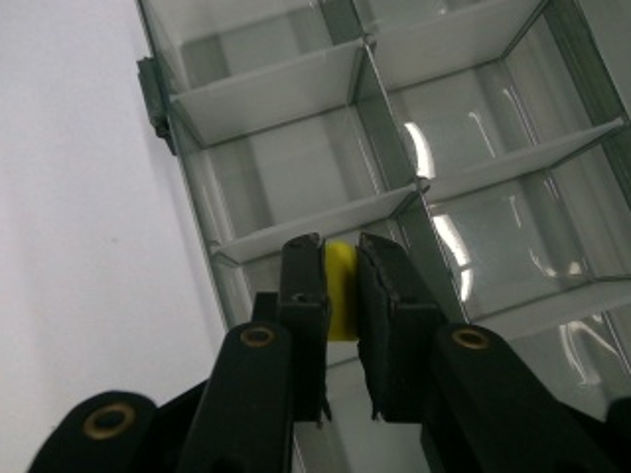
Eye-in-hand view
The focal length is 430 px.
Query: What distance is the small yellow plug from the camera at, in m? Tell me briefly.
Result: Approximately 0.089 m.
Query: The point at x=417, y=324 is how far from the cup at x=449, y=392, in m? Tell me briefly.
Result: I can't see the cup here.
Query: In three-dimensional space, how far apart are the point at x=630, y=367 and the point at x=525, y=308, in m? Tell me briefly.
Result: Around 0.044 m.
